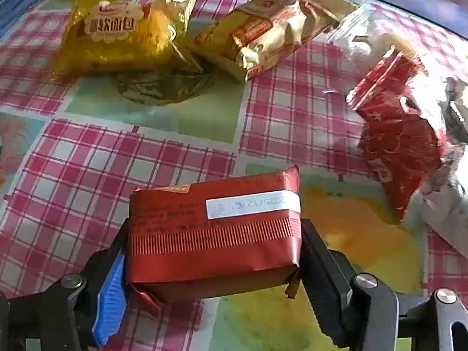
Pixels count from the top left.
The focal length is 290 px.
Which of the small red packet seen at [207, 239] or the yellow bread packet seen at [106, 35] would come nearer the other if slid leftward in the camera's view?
The small red packet.
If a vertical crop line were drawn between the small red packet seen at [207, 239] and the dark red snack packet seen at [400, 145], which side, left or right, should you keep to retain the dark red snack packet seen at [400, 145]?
Right.
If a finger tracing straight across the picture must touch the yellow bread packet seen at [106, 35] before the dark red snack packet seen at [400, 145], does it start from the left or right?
Left.
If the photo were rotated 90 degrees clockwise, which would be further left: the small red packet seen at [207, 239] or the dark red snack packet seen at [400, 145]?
The small red packet.
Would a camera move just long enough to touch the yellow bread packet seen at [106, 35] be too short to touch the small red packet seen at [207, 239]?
No.
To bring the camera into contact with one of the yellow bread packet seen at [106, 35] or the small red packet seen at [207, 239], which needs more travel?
The yellow bread packet.
